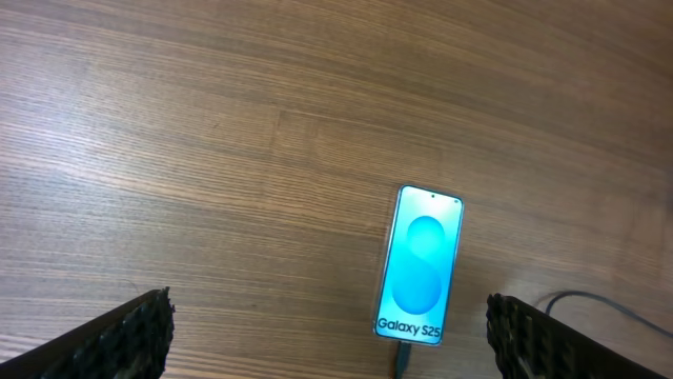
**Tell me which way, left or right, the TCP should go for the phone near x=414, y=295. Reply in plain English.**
The answer is right.

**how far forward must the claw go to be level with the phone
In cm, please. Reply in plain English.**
That'd be 17.8 centimeters.

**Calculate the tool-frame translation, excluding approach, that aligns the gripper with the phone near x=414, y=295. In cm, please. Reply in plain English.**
Move 7.5 centimeters to the right and 16.2 centimeters down.

